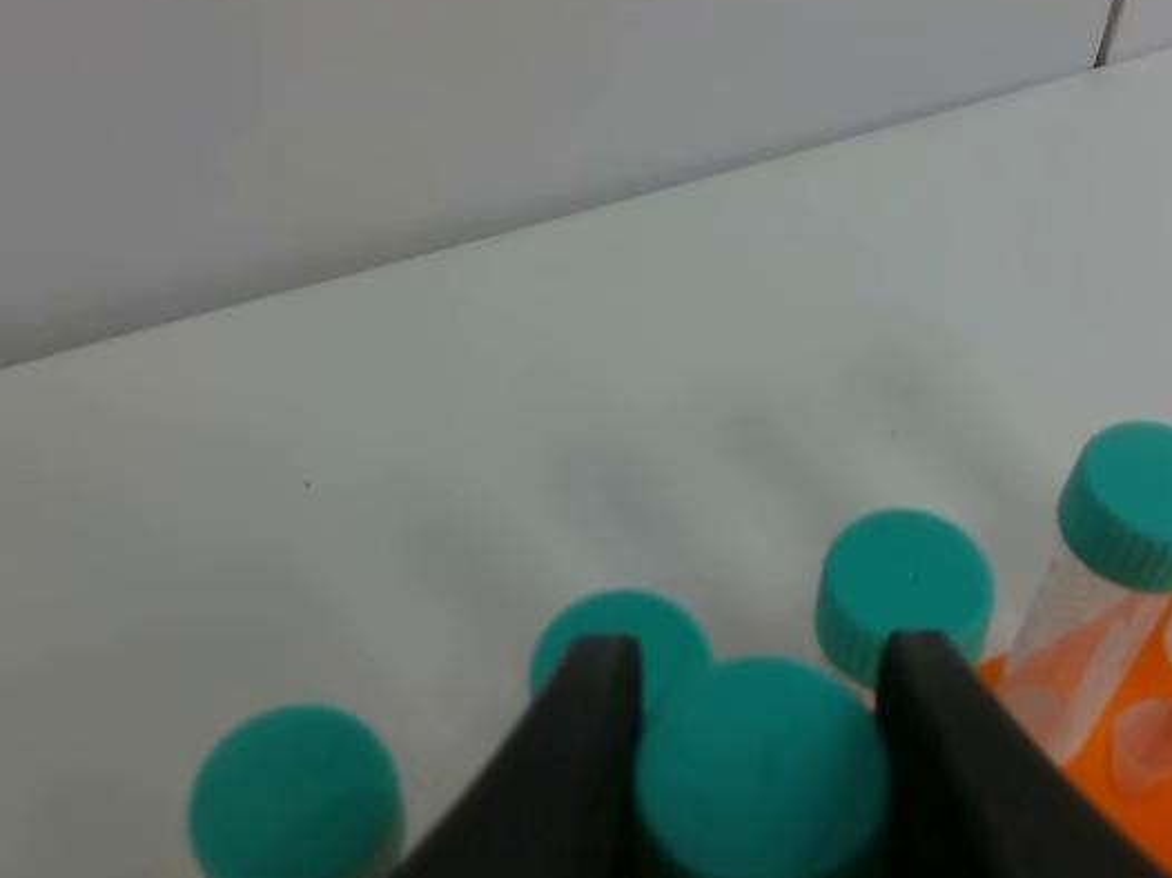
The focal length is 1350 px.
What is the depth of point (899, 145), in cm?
43.2
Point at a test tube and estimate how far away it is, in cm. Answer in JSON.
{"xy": [763, 785], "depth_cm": 10.2}
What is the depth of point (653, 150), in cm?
40.5
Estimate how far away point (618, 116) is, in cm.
38.9
